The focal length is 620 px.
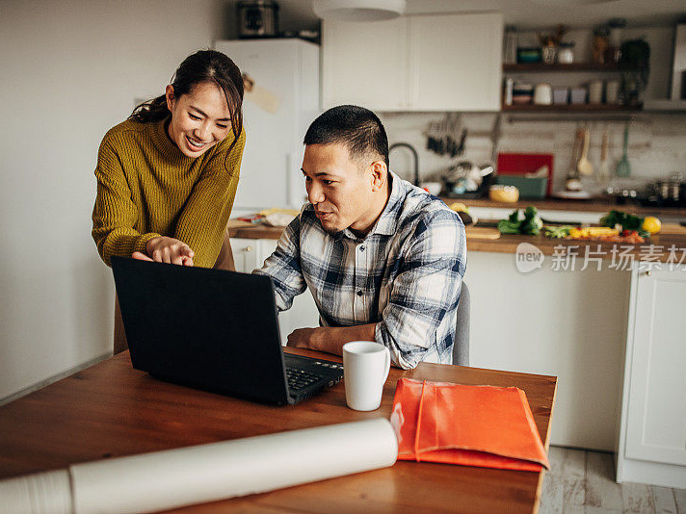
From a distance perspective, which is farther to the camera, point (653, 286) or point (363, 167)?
point (653, 286)

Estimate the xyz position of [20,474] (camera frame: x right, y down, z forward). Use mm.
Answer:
(-441, 297, 856)

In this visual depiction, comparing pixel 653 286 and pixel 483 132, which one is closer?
pixel 653 286

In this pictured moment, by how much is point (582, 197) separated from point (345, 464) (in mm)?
4102

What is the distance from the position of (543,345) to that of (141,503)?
2.01 meters

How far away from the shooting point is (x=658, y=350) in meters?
2.23

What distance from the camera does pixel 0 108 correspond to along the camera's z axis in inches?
112

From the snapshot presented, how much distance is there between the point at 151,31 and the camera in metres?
3.91

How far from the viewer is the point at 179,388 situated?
1.15 metres

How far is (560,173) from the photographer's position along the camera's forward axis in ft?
15.9

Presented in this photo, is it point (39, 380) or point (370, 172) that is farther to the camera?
point (39, 380)

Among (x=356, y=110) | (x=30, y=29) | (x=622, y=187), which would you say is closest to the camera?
(x=356, y=110)

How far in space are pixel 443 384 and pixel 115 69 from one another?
316cm

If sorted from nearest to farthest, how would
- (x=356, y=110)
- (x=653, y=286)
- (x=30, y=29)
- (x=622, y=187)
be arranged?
(x=356, y=110) → (x=653, y=286) → (x=30, y=29) → (x=622, y=187)

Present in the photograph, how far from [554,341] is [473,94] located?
2.59 metres

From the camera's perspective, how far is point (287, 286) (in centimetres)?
164

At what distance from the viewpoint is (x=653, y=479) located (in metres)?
2.32

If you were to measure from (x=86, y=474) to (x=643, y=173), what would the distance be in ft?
15.6

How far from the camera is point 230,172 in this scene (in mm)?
1829

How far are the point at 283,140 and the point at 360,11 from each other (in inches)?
69.9

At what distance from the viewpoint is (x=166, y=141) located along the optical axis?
5.82ft

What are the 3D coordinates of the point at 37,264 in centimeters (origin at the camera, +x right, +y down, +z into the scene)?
(-154, 4, 315)

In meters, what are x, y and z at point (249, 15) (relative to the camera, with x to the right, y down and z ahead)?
(-0.68, -1.74, 4.50)
